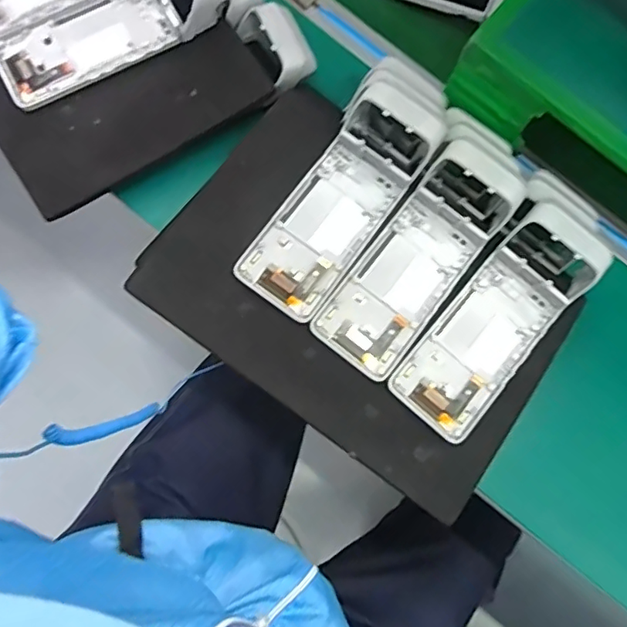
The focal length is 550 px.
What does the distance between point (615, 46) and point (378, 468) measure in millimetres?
451

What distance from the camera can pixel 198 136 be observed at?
1.708 feet

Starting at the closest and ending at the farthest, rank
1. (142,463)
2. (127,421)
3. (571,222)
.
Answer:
1. (571,222)
2. (127,421)
3. (142,463)

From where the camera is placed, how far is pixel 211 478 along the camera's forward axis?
0.642 m

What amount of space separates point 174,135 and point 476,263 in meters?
0.306

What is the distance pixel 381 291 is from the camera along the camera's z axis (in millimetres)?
491

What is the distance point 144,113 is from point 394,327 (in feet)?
1.010

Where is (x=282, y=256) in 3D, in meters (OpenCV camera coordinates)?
(-0.027, -0.050, 0.486)

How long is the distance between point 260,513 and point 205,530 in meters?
0.124

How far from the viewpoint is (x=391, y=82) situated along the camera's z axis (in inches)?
19.70

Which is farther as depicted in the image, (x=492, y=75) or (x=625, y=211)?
(x=625, y=211)

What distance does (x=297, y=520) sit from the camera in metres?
1.123

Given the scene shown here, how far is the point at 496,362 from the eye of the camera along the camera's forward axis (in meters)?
0.487

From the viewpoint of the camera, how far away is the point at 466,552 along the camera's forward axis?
0.686 m

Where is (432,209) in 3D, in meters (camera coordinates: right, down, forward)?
(0.110, -0.096, 0.506)

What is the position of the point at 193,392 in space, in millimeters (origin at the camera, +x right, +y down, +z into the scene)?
(-141, 93, 643)

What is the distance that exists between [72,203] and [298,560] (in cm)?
41.0

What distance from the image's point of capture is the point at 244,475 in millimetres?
657

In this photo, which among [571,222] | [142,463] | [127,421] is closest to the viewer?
[571,222]

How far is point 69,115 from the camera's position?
512 millimetres

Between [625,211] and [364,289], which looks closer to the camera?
[364,289]

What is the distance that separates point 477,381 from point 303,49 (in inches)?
14.01

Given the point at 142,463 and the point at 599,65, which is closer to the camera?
the point at 599,65
